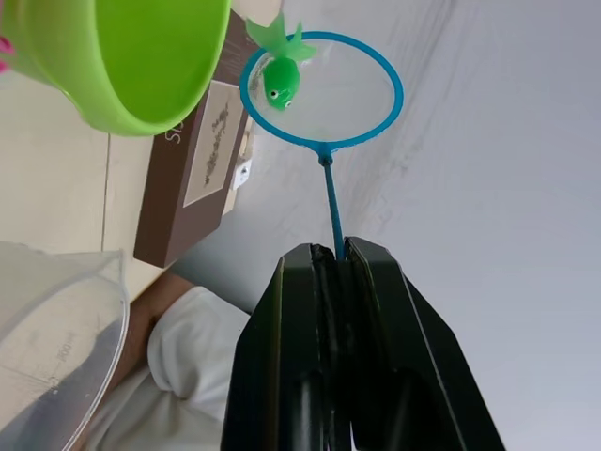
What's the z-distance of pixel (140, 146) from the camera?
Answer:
Pixel (140, 146) sits about 34 cm away.
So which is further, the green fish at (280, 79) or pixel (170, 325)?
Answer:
Farther: pixel (170, 325)
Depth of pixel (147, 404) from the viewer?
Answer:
That's 58 cm.
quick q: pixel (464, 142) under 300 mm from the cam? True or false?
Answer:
false
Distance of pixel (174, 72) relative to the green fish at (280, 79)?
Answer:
5 cm
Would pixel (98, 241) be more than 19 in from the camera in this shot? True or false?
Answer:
false
